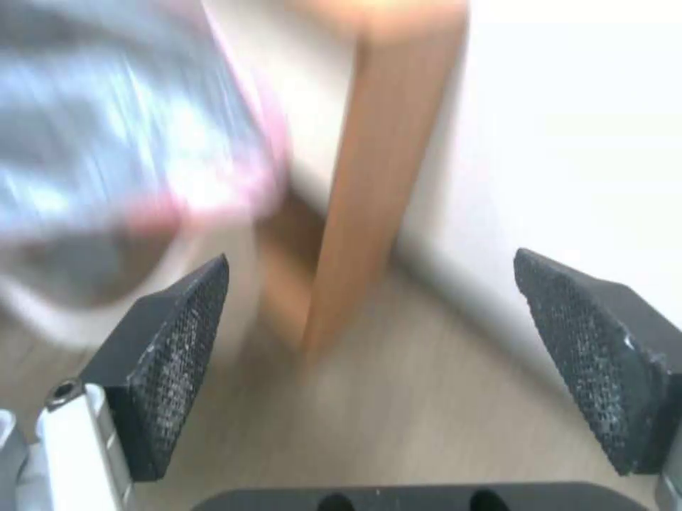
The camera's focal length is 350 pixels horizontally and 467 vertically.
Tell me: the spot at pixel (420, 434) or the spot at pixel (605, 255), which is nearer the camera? The spot at pixel (605, 255)
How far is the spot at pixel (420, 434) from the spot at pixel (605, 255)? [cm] Approx. 39.7 centimeters
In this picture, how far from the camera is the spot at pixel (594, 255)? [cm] Approx. 55.4 centimeters
